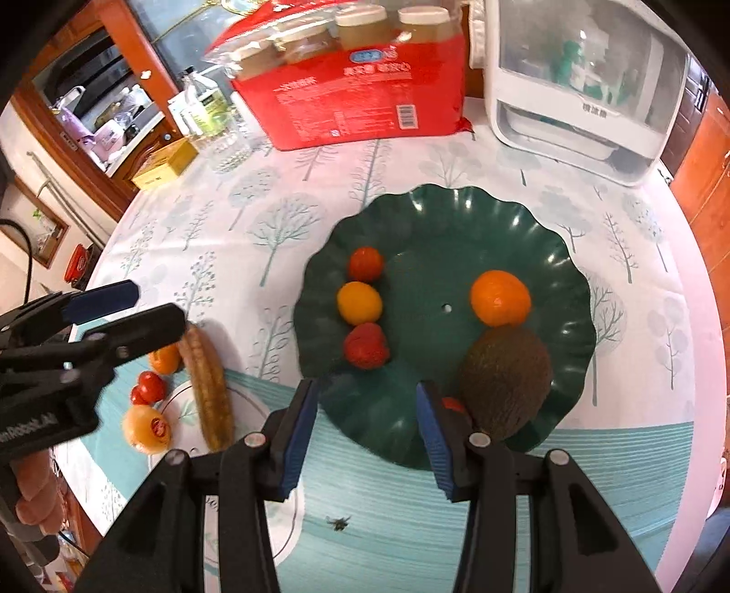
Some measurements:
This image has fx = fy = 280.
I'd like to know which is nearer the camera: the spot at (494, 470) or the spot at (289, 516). The spot at (494, 470).
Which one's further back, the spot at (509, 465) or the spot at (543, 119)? The spot at (543, 119).
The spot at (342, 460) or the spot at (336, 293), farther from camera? The spot at (336, 293).
